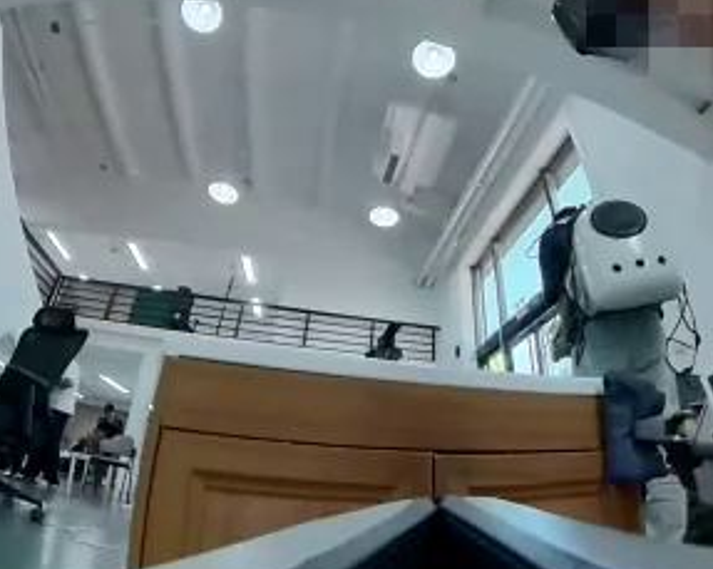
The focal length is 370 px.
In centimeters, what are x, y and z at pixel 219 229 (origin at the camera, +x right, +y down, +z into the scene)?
(-282.9, -114.3, 777.2)

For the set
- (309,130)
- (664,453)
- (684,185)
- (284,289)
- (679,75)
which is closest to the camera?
(664,453)

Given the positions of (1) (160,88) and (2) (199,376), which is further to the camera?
(1) (160,88)

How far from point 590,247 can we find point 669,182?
229.0cm

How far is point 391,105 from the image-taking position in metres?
5.200

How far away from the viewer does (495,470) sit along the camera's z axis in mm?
352

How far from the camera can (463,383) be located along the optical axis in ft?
1.309

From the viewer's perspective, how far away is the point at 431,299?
767.3 cm

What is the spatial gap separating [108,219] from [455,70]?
736.0 cm

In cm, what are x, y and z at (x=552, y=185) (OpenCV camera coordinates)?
(262.6, -141.8, 462.3)

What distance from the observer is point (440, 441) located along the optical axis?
0.363 m

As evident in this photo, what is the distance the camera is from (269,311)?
722.5 centimetres

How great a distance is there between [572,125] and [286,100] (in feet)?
14.525

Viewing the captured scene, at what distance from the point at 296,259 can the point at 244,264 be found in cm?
114.0

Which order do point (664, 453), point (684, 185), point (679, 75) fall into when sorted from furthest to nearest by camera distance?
point (684, 185) > point (679, 75) > point (664, 453)

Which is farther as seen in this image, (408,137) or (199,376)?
(408,137)

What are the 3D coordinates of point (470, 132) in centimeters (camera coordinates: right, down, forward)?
(176.4, -247.6, 567.3)

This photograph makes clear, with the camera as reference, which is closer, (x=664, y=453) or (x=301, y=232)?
(x=664, y=453)

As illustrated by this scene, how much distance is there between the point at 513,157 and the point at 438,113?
51.97 inches

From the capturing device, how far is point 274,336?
698.0 centimetres

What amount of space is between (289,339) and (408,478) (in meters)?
6.813

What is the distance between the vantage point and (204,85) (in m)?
6.103

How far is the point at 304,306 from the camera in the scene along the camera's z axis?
734.6 cm
